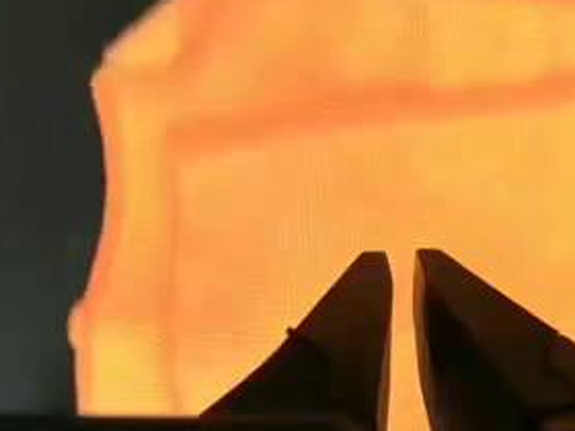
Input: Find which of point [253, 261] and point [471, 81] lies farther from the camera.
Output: point [253, 261]
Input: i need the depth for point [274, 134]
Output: Roughly 7.2 inches from the viewpoint.
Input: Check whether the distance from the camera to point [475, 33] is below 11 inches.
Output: Yep
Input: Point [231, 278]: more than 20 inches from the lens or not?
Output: Nope
